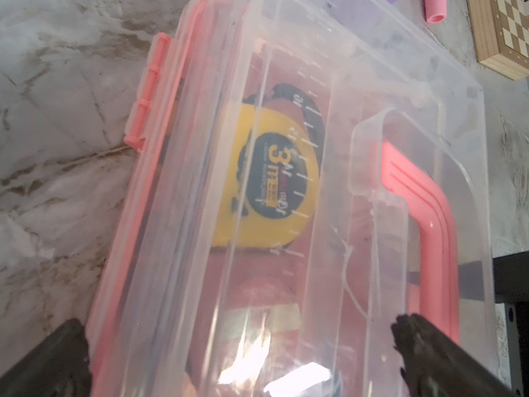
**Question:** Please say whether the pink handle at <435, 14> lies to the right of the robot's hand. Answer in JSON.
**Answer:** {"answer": true}

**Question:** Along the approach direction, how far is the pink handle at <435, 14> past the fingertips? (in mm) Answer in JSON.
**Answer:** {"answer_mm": 360}

